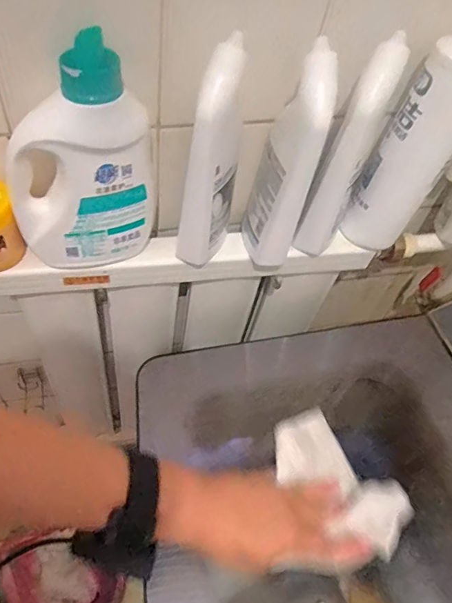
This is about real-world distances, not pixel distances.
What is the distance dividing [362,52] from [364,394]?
581 mm

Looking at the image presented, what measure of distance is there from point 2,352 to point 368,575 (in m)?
0.71

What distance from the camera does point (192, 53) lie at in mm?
417

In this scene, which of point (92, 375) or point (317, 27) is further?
point (92, 375)

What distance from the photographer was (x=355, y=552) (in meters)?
0.43

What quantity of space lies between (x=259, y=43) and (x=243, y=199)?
188mm

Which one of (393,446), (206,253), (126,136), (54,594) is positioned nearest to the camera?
(126,136)

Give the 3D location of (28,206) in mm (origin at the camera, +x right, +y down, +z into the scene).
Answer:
(-208, -100, 444)

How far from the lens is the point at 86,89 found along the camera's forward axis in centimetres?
36.1

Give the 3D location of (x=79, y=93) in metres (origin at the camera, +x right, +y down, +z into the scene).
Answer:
(-0.125, -0.177, 0.361)

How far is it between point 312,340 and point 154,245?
1.256 feet

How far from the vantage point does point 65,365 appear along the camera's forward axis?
2.697 feet

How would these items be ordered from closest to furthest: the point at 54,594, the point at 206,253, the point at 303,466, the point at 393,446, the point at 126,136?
the point at 126,136 < the point at 303,466 < the point at 206,253 < the point at 393,446 < the point at 54,594

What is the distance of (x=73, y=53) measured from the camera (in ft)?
1.16

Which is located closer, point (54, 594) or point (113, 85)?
point (113, 85)

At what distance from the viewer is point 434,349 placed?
82.1 cm

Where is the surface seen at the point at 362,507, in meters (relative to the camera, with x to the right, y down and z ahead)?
(0.124, 0.190, 0.441)

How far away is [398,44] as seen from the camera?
0.41 metres

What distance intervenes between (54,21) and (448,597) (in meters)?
0.92

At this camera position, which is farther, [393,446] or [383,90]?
[393,446]

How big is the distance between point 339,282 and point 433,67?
41.1 cm

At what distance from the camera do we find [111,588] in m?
0.99

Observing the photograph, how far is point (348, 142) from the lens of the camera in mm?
452
